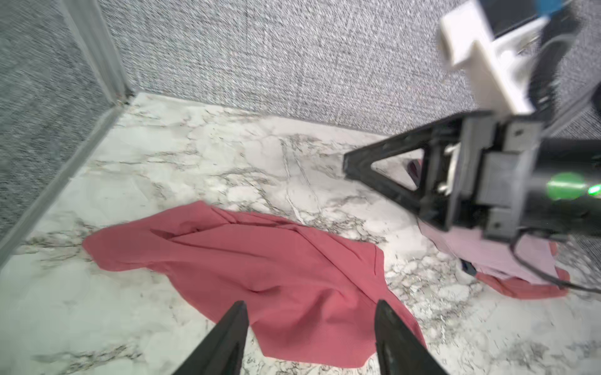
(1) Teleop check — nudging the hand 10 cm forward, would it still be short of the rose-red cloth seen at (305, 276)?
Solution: Yep.
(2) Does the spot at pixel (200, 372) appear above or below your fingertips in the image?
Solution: Below.
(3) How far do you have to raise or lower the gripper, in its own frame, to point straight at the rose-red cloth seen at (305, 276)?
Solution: Down 14.3 cm.
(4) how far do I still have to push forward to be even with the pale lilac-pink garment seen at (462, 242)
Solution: Approximately 25.1 cm.
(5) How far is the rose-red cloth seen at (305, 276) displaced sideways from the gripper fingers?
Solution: Left 0.2 cm.
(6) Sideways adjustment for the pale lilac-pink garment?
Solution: Right 29.3 cm.
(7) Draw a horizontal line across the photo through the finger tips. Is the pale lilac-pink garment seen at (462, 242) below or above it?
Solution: Above.
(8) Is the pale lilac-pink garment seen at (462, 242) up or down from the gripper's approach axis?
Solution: Down.
